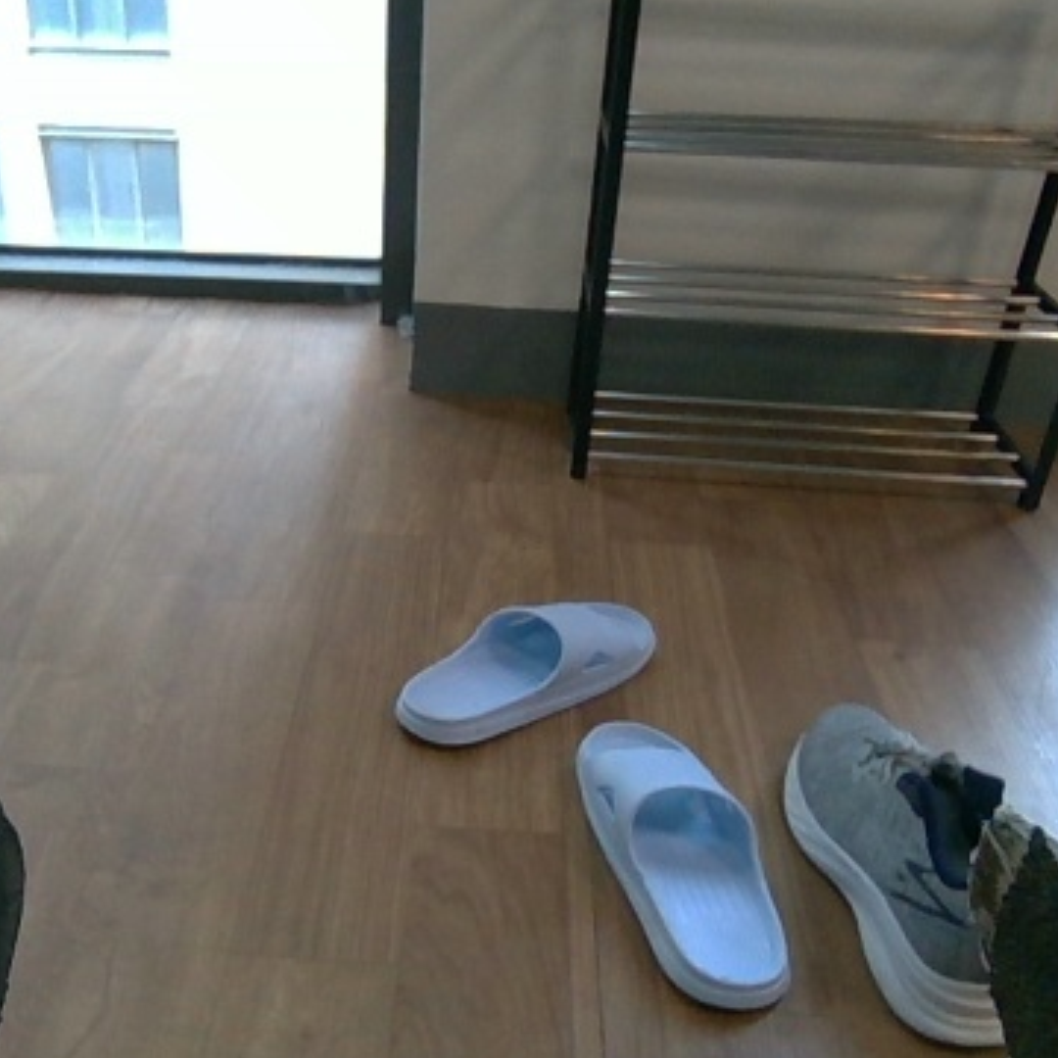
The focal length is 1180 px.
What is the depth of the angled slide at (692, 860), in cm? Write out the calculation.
True size ≈ 9.6 cm
Endpoints: (627, 893), (754, 831)
Size in pixels = √((754 - 627)² + (893 - 831)²) = 141 px
Distance = focal length · true size / size in pixels = 1180 · 9.6 / 141 = 80.3 cm
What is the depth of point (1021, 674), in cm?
96.4
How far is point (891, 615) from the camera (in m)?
1.036
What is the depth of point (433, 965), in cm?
72.1
